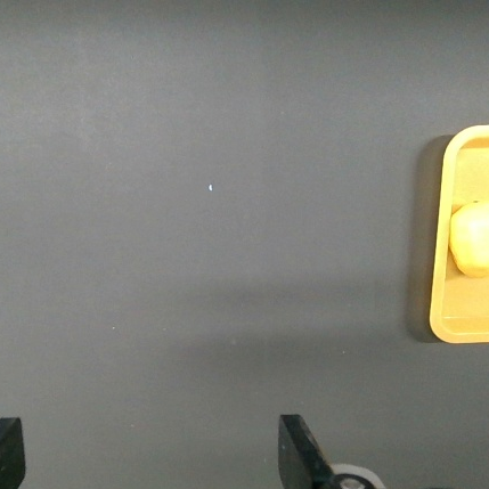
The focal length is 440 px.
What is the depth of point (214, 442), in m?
0.621
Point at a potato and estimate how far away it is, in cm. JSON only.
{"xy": [480, 238], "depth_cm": 49.9}
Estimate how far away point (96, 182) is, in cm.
54.2
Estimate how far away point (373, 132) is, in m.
0.526
